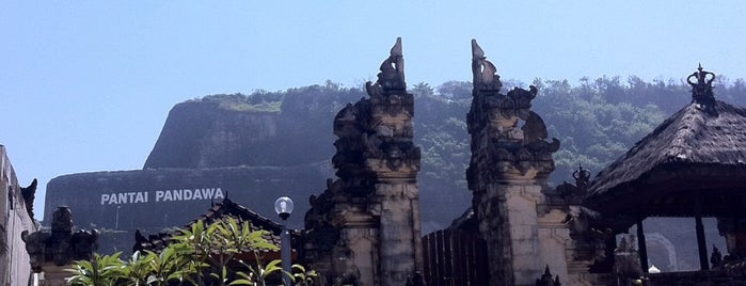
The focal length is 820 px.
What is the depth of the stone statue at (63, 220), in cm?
1053.1
